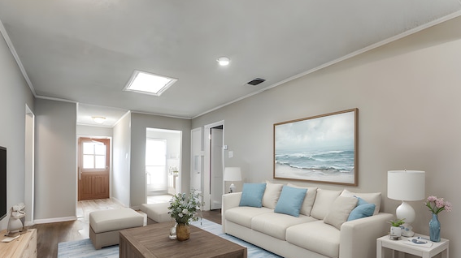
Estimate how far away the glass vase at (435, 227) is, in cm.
217.2
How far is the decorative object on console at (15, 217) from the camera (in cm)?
241.4
